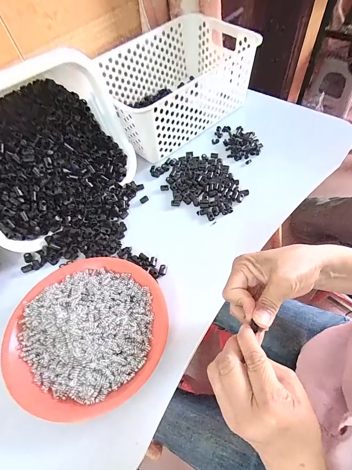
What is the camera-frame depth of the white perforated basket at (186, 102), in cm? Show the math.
Opposite edges: (115, 110), (261, 37)
True size across the view ≈ 33.3 cm
Size in the image = √((261 − 115)² + (110 − 37)²) = 163 px
Focal length ≈ 240 px
Depth = focal length × true size ÷ size in the image = 240 × 33.3 ÷ 163 = 49.0 cm
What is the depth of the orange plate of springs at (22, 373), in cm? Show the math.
Opposite edges: (2, 337), (167, 337)
True size across the view ≈ 20.7 cm
Size in the image = 167 − 2 = 165 px
Depth = focal length × true size ÷ size in the image = 240 × 20.7 ÷ 165 = 30.1 cm
